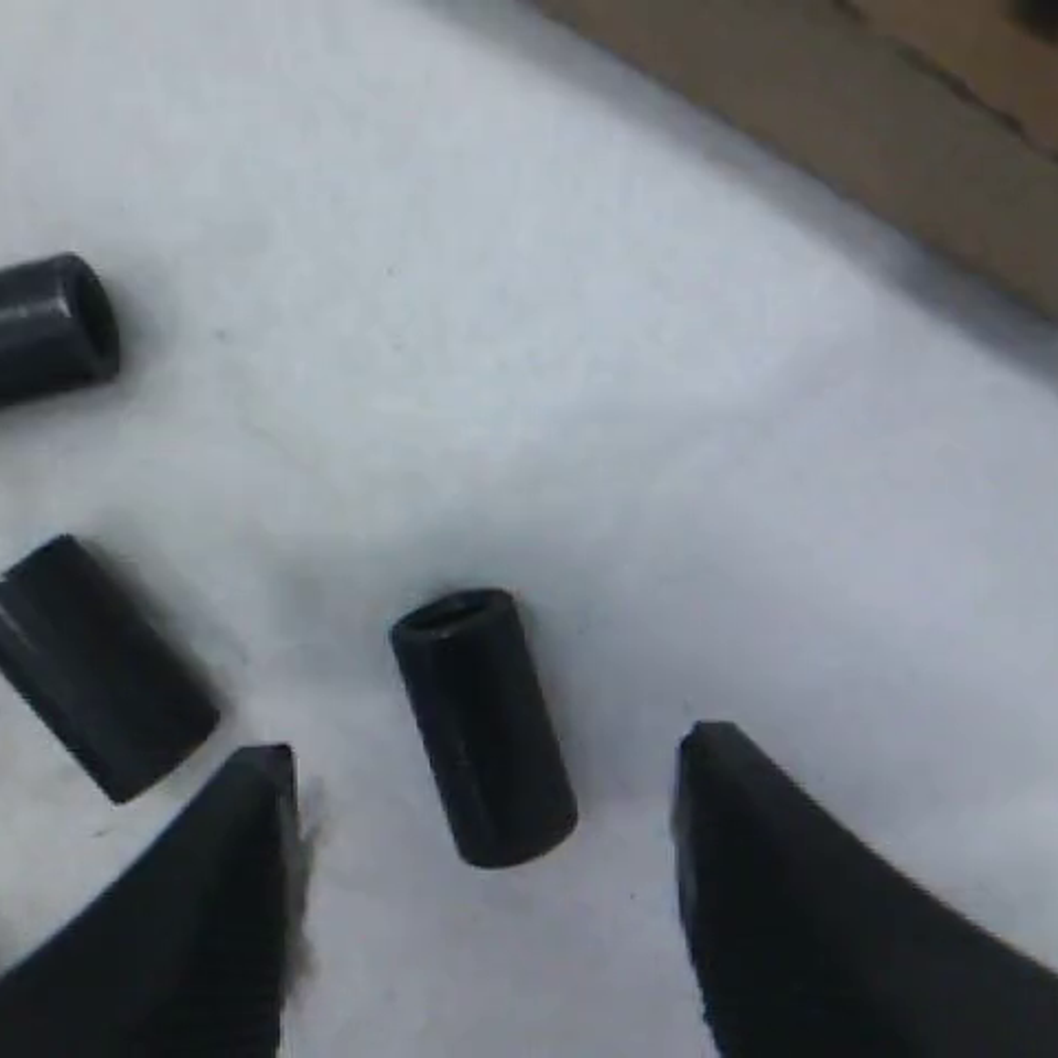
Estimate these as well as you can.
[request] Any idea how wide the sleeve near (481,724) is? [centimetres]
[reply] I'd put it at 1.8 cm.
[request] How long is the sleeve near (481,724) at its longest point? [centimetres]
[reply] Best guess, 3.7 cm.
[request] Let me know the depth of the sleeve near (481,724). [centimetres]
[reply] 14.1 cm, roughly.
